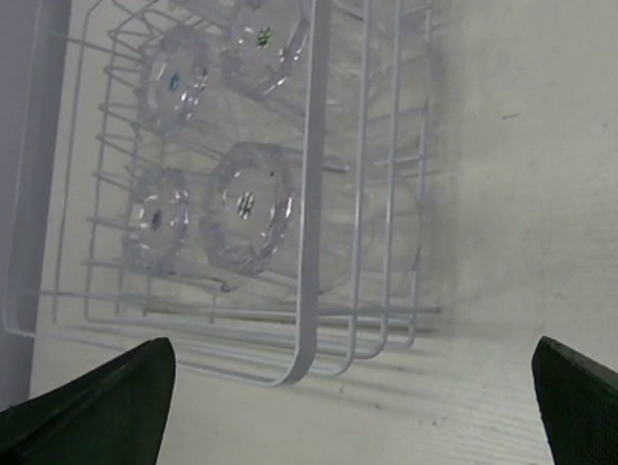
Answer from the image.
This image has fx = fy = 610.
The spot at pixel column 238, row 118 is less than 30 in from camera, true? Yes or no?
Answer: yes
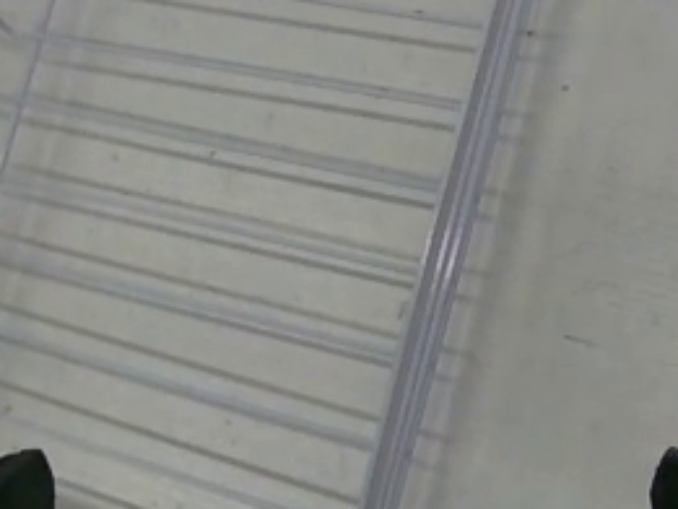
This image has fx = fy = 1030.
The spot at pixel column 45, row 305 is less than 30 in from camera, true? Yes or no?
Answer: yes
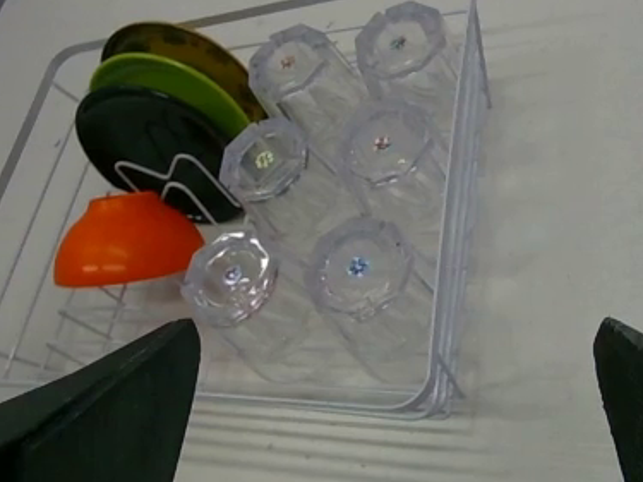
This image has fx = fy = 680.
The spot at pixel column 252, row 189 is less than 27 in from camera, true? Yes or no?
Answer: yes
